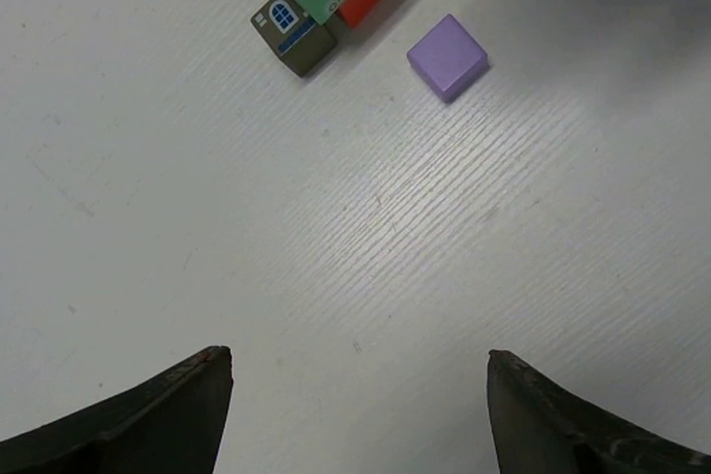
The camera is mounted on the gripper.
Wedging a spacer between the plain purple cube located at (449,59) and the brown cube located at (292,34), should it be placed just left or right of the plain purple cube located at (449,59) in the image?
=> Left
Starting at the plain purple cube located at (449,59) and applying the offset to the brown cube located at (292,34) twice, on which side of the brown cube located at (292,34) do you land, right or left?
=> Left
